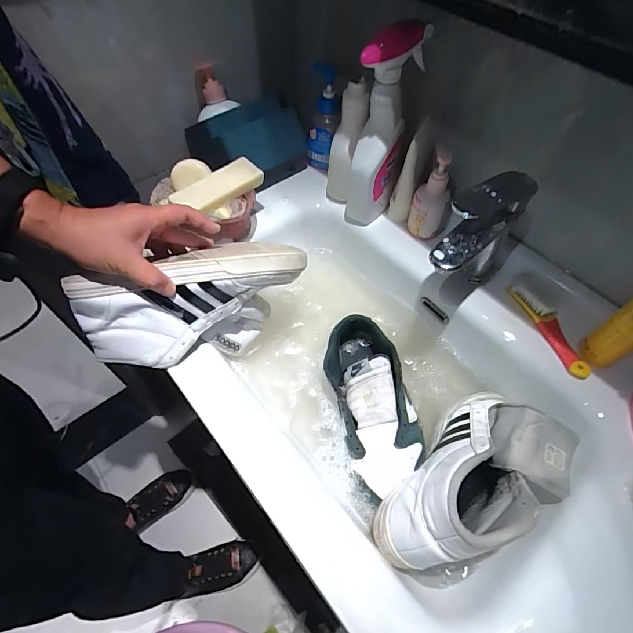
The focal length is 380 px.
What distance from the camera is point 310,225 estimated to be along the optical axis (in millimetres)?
680

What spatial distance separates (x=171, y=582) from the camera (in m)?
0.930

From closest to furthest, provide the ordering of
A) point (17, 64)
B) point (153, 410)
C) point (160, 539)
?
1. point (17, 64)
2. point (160, 539)
3. point (153, 410)

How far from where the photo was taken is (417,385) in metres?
0.569

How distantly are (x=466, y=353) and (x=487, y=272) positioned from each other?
129 millimetres

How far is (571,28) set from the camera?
29.4 cm

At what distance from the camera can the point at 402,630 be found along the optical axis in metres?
0.349

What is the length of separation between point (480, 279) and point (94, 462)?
1.224m

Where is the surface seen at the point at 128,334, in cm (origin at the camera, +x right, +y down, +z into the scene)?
(-22.1, 2.1, 44.9)

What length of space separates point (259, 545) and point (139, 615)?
0.337 meters

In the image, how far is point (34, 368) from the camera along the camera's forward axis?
1381mm

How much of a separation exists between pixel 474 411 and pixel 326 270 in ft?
1.106

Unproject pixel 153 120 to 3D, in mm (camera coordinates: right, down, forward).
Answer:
(-326, -391, 763)

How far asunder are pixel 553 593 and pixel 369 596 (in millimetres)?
184

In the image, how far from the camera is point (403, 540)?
38.6cm

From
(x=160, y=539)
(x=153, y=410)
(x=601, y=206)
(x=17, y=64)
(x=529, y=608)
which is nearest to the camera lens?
(x=529, y=608)

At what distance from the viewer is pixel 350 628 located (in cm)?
33.9

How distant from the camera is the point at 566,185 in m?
0.607

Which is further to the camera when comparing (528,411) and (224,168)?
(224,168)

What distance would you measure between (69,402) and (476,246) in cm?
137.8

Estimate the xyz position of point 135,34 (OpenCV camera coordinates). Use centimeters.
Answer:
(-36.7, -57.3, 77.5)

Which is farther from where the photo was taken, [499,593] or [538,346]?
[538,346]

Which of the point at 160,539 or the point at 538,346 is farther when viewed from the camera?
the point at 160,539
